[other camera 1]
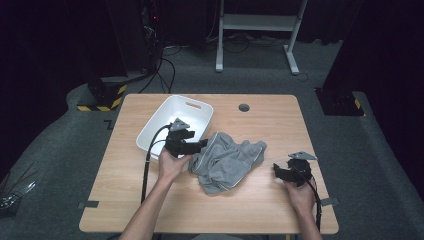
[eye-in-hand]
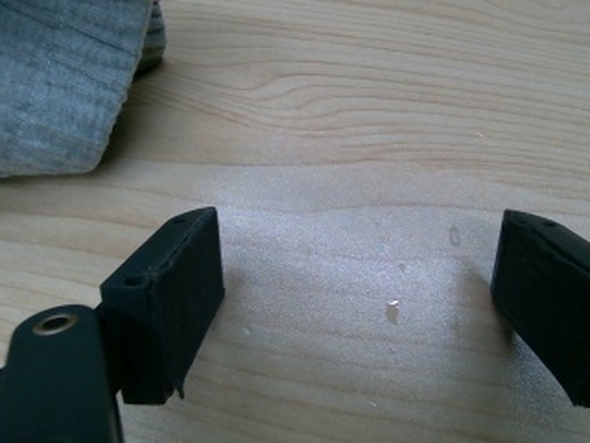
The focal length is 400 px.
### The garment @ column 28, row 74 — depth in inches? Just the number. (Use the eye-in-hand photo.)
4.1

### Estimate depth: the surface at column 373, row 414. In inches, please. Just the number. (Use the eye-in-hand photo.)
3.5

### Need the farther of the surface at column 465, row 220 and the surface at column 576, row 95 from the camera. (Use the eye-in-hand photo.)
surface at column 576, row 95

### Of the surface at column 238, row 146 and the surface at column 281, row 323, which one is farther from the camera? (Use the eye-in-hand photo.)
surface at column 238, row 146

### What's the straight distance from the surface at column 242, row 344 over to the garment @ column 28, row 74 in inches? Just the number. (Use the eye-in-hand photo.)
3.4

